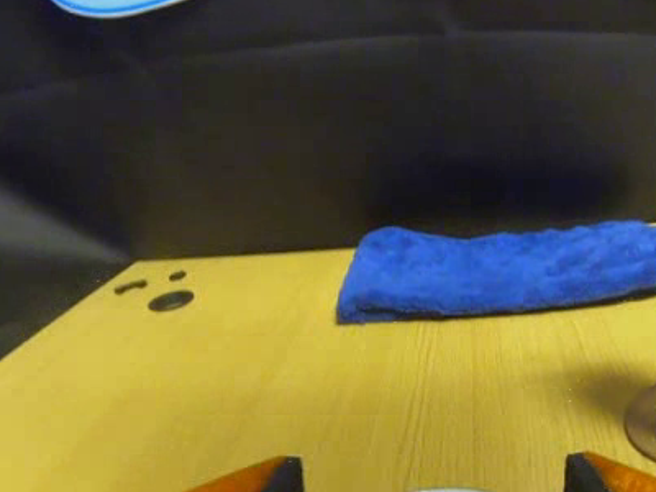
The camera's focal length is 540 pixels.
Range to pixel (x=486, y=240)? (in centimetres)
54 cm
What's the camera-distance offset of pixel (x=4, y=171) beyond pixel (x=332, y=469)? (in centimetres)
33 cm
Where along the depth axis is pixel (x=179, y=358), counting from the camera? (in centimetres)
44 cm
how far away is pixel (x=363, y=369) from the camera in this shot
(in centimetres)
39 cm
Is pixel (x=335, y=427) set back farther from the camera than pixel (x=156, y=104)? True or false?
false
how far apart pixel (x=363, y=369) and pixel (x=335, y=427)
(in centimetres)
7 cm
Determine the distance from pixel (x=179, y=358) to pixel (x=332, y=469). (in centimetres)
21 cm
